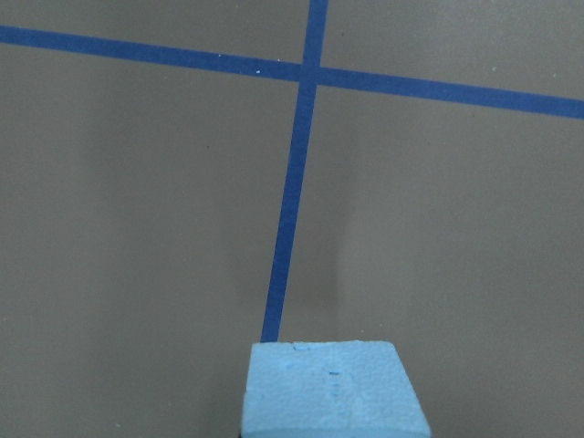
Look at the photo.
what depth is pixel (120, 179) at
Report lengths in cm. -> 24.7 centimetres.
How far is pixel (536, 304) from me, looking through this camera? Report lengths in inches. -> 9.3 inches.
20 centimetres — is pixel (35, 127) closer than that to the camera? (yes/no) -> No.
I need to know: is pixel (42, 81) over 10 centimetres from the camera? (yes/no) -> Yes.
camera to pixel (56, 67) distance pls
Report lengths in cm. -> 24.4 centimetres.
